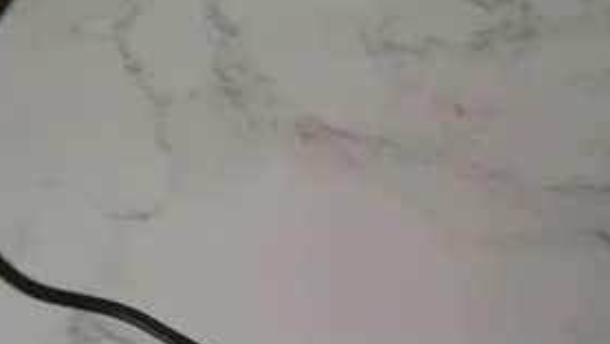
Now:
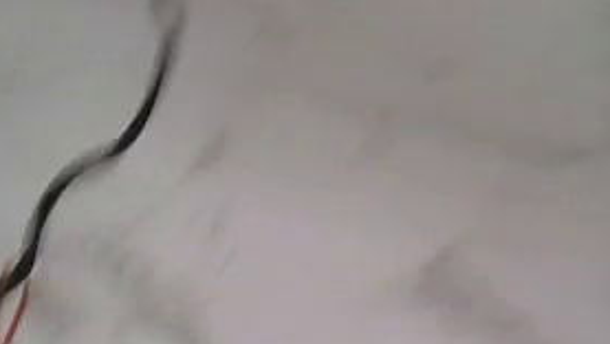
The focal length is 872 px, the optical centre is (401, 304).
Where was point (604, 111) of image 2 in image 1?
[159, 176]
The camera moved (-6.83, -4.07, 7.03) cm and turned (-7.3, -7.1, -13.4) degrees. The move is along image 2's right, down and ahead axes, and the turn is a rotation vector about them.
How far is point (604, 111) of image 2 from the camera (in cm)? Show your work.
Match in image 1: (159, 176)
Lens distortion: small
With the camera's turn undone = (159, 176) rotated by (7.3, 7.1, 13.4) degrees = (315, 24)
Disparity in x = 315 - 604 = -289 px
Pixels from centre = 315 - 401 = -86 px
Depth = (focal length * move right - pixels from centre * move ahead) / disparity = (872 * (-6.83) - (-86) * 7.03) / (-289) = (-5955.76 - (-604.58)) / (-289) = -5351.18 / (-289) = 18.5 cm
